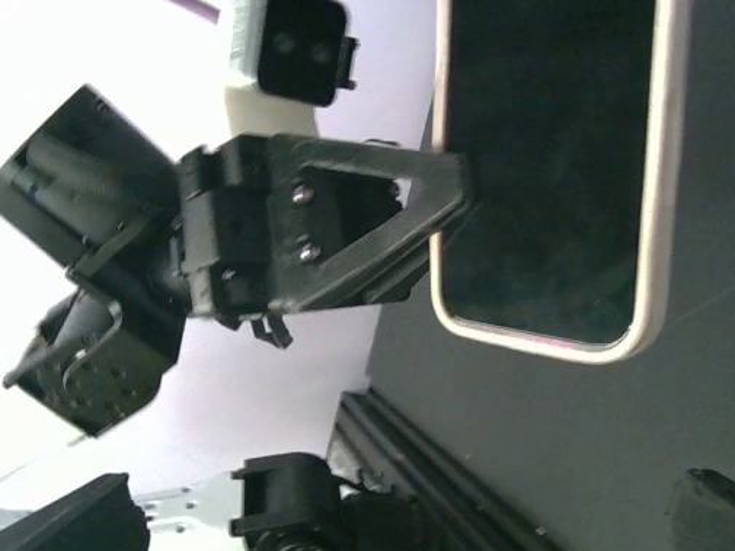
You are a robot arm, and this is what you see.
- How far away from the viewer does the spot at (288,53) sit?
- 23.1 centimeters
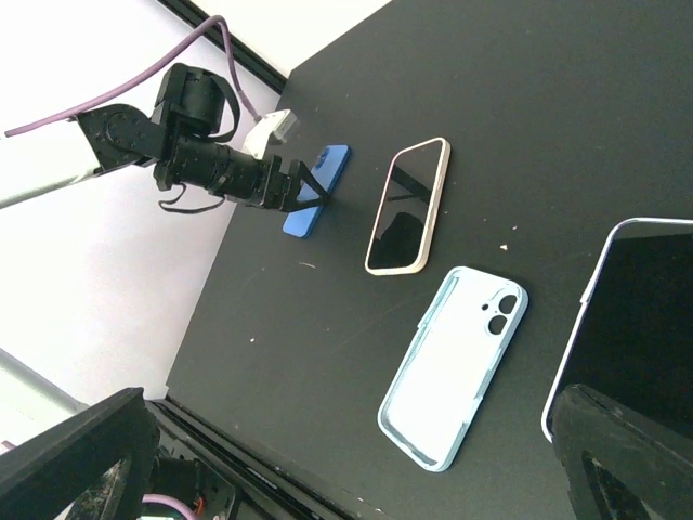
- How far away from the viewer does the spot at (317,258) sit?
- 54.3 centimeters
